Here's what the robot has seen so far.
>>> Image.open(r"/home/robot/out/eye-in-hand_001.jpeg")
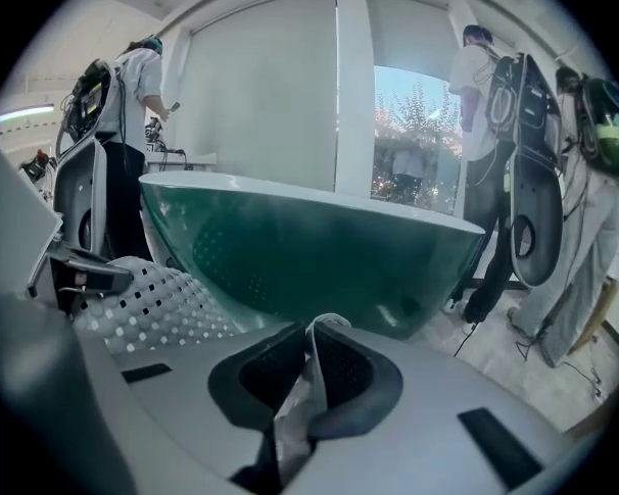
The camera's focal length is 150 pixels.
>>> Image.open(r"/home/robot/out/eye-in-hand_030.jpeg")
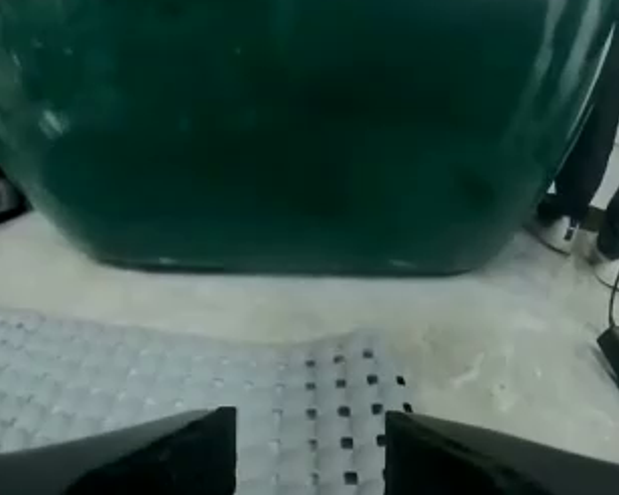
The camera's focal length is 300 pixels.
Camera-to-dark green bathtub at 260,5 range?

The estimated depth of the dark green bathtub at 260,5 from the camera is 7.9 inches.

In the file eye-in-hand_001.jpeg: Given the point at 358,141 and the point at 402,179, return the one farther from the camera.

Checking the point at 358,141 against the point at 402,179, the farther from the camera turns out to be the point at 402,179.

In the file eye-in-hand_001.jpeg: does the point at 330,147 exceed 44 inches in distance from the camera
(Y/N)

N

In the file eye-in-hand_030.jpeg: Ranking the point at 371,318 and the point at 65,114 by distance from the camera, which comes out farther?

Of the two, the point at 371,318 and the point at 65,114, the farther is the point at 371,318.

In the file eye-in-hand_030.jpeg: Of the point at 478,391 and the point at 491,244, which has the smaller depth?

Comparing how far the point at 478,391 and the point at 491,244 are from the camera, the nearer is the point at 478,391.

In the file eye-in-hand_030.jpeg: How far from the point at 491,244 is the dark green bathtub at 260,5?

The distance from the dark green bathtub at 260,5 to the point at 491,244 is 17.0 inches.

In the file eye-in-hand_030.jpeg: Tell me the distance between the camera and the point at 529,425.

The point at 529,425 is at a depth of 9.1 inches.

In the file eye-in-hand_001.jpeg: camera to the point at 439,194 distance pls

The distance from the camera to the point at 439,194 comes out to 38.2 inches.

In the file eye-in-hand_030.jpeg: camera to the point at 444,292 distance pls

The camera sees the point at 444,292 at a depth of 16.9 inches.

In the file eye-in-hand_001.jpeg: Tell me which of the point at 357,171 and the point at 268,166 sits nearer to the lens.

Comparing the point at 357,171 with the point at 268,166, the nearer to the camera is the point at 357,171.

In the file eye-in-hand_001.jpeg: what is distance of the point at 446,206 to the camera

The point at 446,206 sits 38.9 inches from the camera.

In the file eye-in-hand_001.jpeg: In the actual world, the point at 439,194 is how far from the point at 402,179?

The vector from the point at 439,194 to the point at 402,179 has a length of 13.9 inches.

